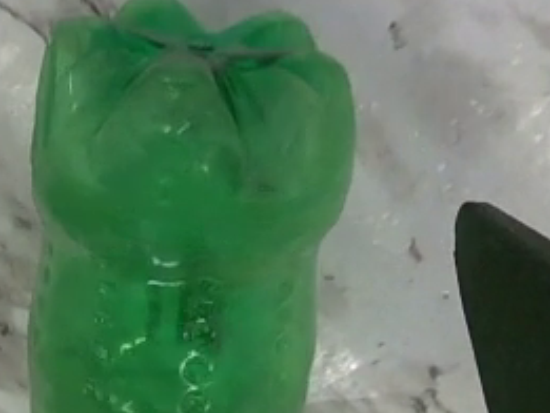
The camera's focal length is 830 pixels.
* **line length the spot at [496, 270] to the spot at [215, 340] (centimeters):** 5.3
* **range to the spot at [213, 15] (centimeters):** 19.1
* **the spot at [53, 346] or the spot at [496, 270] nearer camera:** spot at [496, 270]
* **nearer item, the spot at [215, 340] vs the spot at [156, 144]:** spot at [156, 144]
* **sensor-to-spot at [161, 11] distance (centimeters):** 15.5
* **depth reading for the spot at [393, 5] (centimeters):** 19.0
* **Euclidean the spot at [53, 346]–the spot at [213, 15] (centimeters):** 8.3
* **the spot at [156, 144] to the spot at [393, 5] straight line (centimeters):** 8.3
